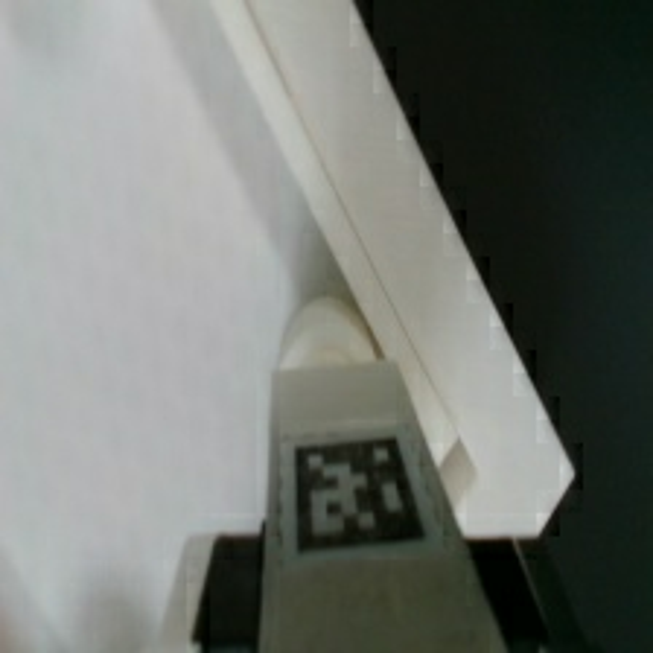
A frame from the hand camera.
* **measured depth of pixel (330, 333) (meters):** 0.129
* **lens-to-leg at pixel (327, 330) distance (meters):** 0.129
* **pixel (357, 272) observed depth (meters):** 0.121
* **est. distance the leg at pixel (327, 330) to pixel (310, 348) (meters):** 0.006
* **pixel (199, 266) camera distance (meters):** 0.145
* **d(pixel (357, 272), pixel (205, 415)) (meters):** 0.061
* **pixel (310, 348) depth value (meters):** 0.130
